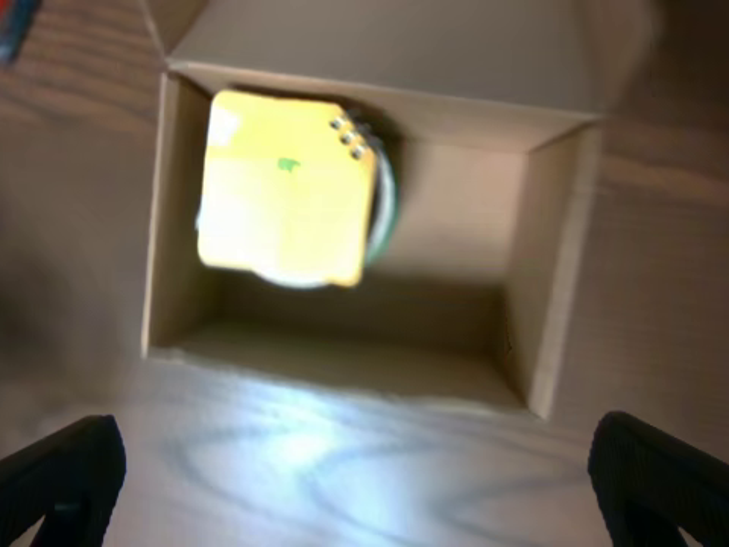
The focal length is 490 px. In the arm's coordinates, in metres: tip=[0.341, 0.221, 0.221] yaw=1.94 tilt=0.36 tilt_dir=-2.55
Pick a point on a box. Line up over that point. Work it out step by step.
Box: at (482, 78)
Going straight down, the gripper lands at: (385, 298)
Offset right in the picture: about 0.044 m
Offset up in the picture: about 0.112 m
Picture right, in the arm's axes = (cos(yaw), sin(yaw)) = (cos(1.94), sin(1.94)) = (-0.361, 0.933)
Picture up, in the arm's axes = (-sin(yaw), cos(yaw)) = (-0.933, -0.361)
Move = offset right * picture right + offset up * picture up = 0.044 * (-0.361, 0.933) + 0.112 * (-0.933, -0.361) = (-0.120, 0.001) m
Target = tip + move = (0.341, 0.221) + (-0.120, 0.001) = (0.221, 0.222) m
Length of the move = sqrt((-0.120)^2 + 0.001^2) = 0.120 m
Lined up already (within 0.02 m)? 0.120 >= 0.02, so no
